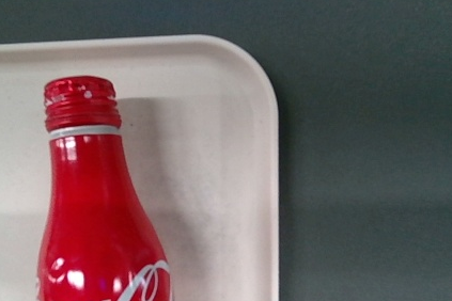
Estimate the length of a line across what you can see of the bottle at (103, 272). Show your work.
Actual size ~ 4.6 cm
Edge pixels: (39, 281), (167, 264)
Apparent size = sqrt((167 - 39)**2 + (281 - 264)**2) = 129 px
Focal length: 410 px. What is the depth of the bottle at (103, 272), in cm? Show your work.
Depth = focal length * actual size / apparent size = 410 * 4.6 / 129 = 14.6 cm
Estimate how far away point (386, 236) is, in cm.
18.2
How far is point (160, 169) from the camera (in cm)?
18.6
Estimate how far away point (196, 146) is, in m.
0.184
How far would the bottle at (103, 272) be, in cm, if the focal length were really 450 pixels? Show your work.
Depth = focal length * actual size / apparent size = 450 * 4.6 / 129 = 16.0 cm
